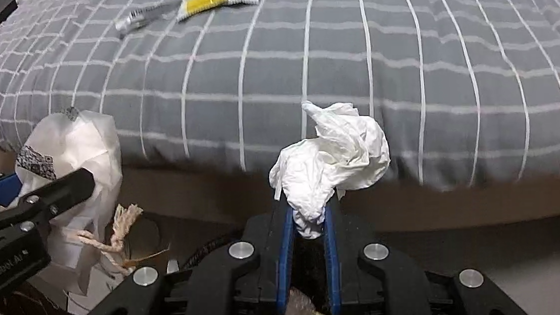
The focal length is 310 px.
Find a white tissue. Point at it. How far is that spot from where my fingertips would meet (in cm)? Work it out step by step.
Where the fingertips would meet: pixel (313, 201), depth ≈ 12.9 cm
White tissue: pixel (349, 152), depth ≈ 11.3 cm
Ahead = object depth − fingertip depth = 11.3 − 12.9 = -1.6 cm
Right of the fingertips ≈ 1.3 cm
Down from the fingertips ≈ -2.3 cm
Straight-line distance = √(ahead² + right² + down²) = √((-1.6)² + 1.3² + (-2.3)²) = 3.1 cm
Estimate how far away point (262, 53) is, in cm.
24.0
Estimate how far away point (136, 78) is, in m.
0.248
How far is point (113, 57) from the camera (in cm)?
26.7
